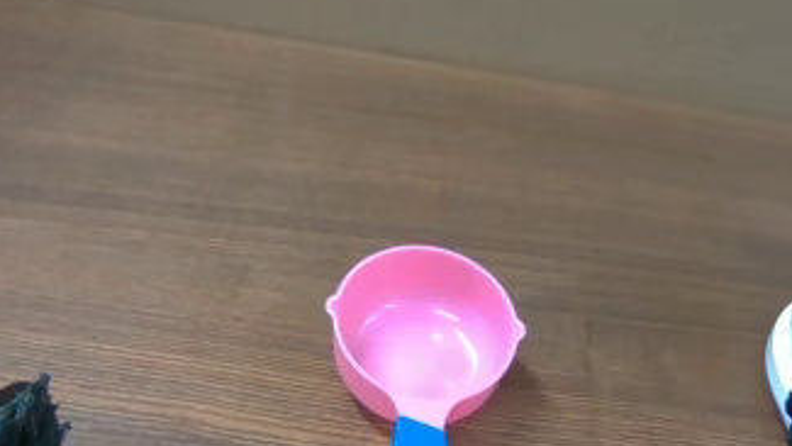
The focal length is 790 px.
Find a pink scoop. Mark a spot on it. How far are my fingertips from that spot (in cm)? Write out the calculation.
Where the fingertips would meet: at (437, 430), depth ≈ 9.5 cm
Pink scoop: at (430, 330), depth ≈ 34.4 cm
Ahead = object depth - fingertip depth = 34.4 - 9.5 = 24.9 cm
Right of the fingertips ≈ -0.6 cm
Down from the fingertips ≈ 4.4 cm
Total distance = √(ahead² + right² + down²) = √(24.9² + (-0.6)² + 4.4²) = 25.3 cm
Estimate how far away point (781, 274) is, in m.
0.447
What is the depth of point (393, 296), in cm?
33.9
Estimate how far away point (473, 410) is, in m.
0.323
